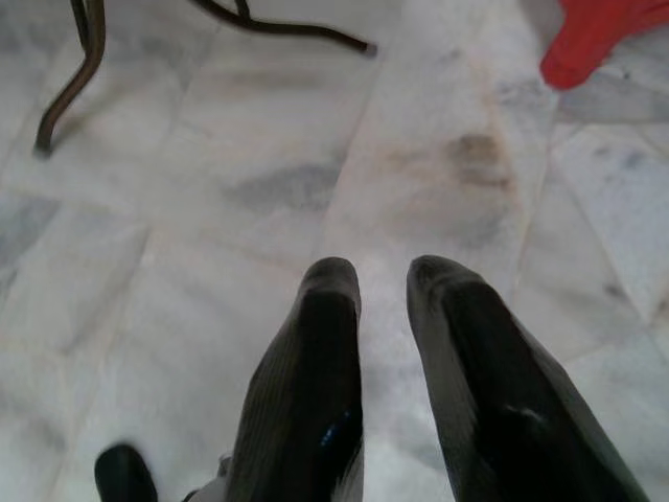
point x=547, y=64 ↔ point x=157, y=305 distance (millimetres):
787
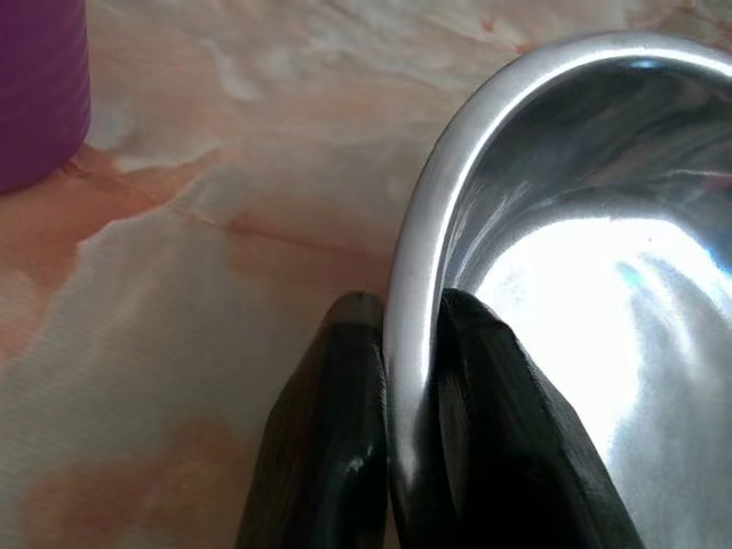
point x=371, y=152 ↔ point x=480, y=313 distance (millimetres):
113
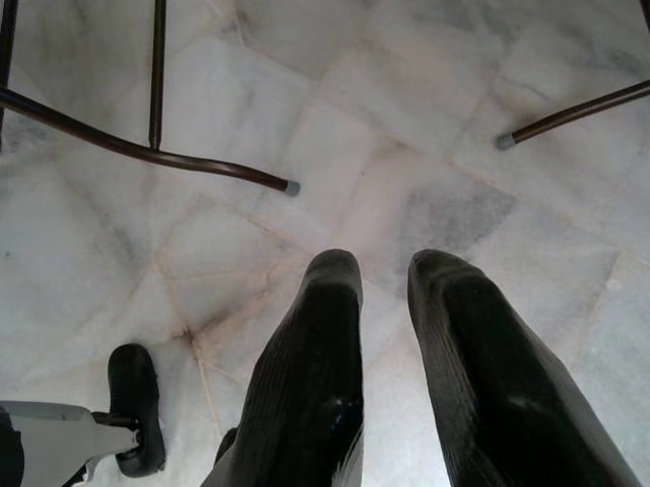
point x=91, y=212 ↔ point x=221, y=221 distance (millimetres):
242
